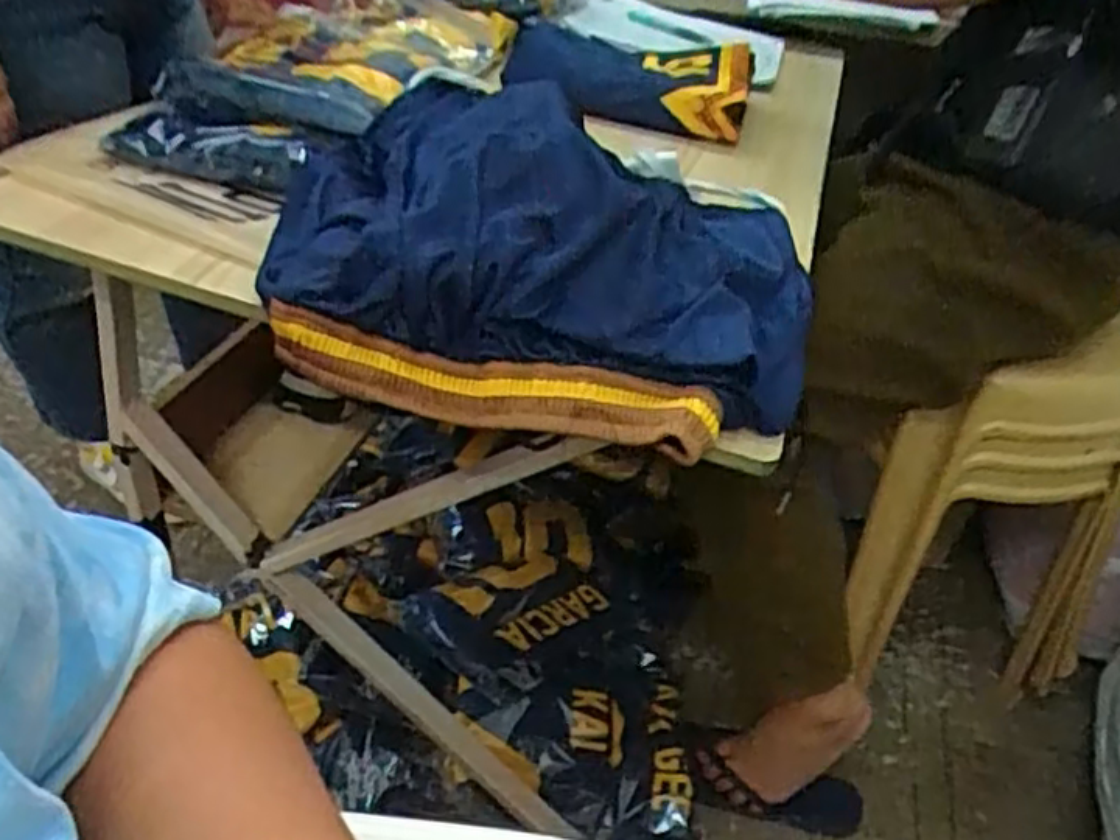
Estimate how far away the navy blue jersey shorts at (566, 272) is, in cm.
65.7
